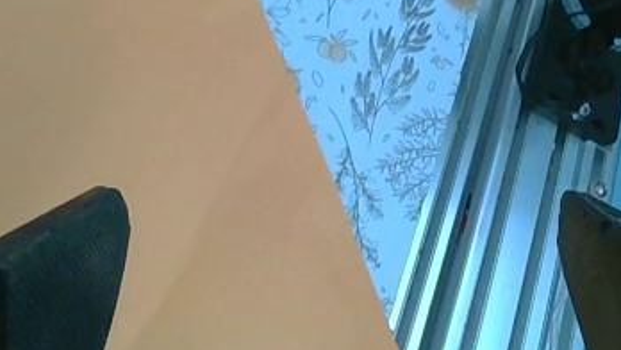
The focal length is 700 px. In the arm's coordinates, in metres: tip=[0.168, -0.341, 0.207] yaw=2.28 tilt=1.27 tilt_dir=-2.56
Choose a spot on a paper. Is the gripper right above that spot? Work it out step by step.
Paper: pixel (16, 24)
Going straight down, the gripper lands at: (177, 301)
Offset right in the image ≈ -0.087 m
Offset up in the image ≈ 0.122 m
Image right, in the arm's axes = (cos(yaw), sin(yaw)) = (cos(2.28), sin(2.28)) = (-0.651, 0.759)
Image up, in the arm's axes = (-sin(yaw), cos(yaw)) = (-0.759, -0.651)
Move = offset right × image right + offset up × image up = -0.087 × (-0.651, 0.759) + 0.122 × (-0.759, -0.651) = (-0.036, -0.145) m
New position = tip + move = (0.168, -0.341) + (-0.036, -0.145) = (0.132, -0.486) m
Length of the move = √((-0.036)² + (-0.145)²) = 0.149 m
Lined up (within 0.02 m)? 0.149 ≥ 0.02, so no
